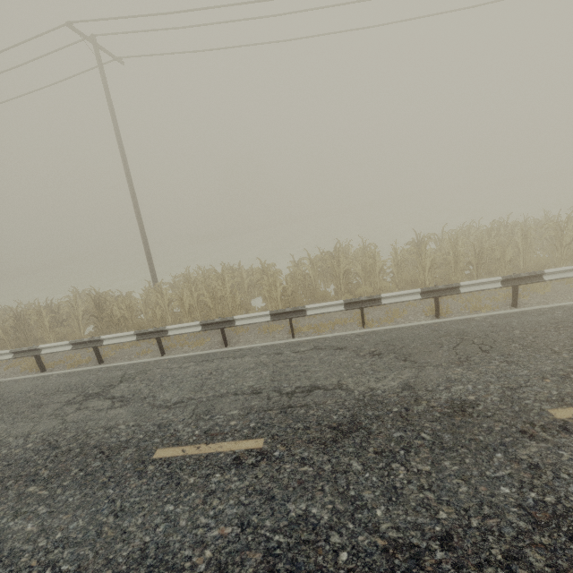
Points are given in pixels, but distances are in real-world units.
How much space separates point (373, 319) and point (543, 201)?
32.7 m

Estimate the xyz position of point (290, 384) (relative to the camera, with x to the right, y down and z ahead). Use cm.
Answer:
(8, 196, 572)

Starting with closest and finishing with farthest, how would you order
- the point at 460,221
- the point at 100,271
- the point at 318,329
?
the point at 318,329
the point at 460,221
the point at 100,271

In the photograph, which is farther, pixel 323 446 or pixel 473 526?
pixel 323 446

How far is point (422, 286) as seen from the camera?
31.4 feet

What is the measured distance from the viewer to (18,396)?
738cm

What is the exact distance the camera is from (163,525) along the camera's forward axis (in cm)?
344

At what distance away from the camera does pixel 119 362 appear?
876 centimetres

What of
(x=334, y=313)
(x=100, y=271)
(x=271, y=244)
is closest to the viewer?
(x=334, y=313)

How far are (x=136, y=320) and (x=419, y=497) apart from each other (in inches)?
407

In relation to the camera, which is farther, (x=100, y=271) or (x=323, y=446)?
(x=100, y=271)

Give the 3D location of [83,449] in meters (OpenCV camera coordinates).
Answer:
(-3.49, 2.81, 4.93)

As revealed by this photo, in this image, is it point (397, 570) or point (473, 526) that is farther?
point (473, 526)

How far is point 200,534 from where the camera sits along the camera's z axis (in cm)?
326

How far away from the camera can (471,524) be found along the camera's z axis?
290 centimetres

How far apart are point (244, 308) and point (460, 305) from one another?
23.6 feet

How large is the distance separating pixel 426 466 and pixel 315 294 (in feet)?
25.8

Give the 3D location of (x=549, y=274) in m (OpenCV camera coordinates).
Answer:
(6.63, -0.30, 7.23)

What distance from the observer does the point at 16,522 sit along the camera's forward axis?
3.82m

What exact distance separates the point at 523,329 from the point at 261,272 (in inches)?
326

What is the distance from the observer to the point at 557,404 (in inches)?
161

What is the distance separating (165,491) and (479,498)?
3835 mm

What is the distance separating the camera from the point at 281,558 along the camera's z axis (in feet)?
9.54
